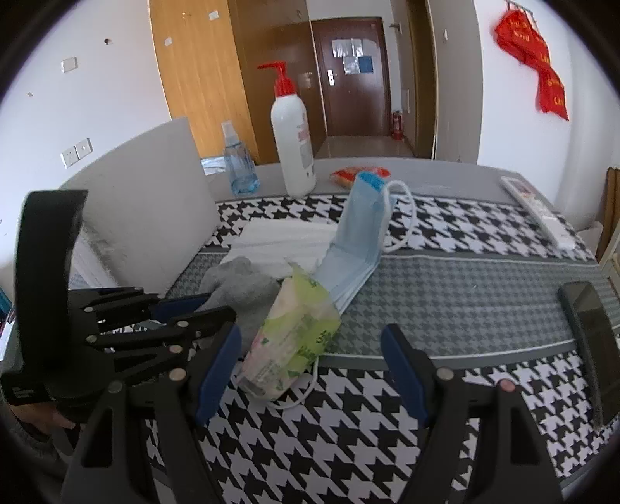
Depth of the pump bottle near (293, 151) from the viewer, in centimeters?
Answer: 28.7
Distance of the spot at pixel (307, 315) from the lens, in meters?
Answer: 0.138
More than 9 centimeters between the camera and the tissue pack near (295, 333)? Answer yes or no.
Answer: yes
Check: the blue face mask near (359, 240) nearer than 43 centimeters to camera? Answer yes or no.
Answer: yes
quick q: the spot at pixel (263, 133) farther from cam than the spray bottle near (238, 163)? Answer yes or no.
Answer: yes
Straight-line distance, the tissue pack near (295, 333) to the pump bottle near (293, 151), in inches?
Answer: 9.5
